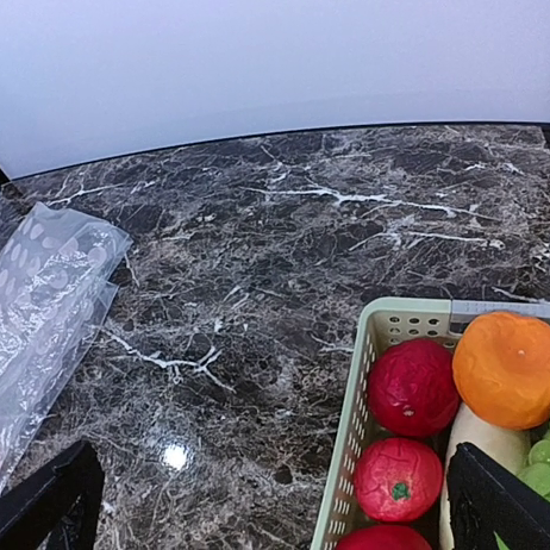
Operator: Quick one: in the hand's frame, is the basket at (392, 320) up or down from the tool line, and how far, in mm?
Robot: down 76 mm
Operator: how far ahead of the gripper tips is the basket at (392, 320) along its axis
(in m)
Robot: 0.184 m
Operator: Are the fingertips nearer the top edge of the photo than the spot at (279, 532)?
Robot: yes
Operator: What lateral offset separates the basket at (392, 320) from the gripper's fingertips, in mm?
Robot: right 87 mm
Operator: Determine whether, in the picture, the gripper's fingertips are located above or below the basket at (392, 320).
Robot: below
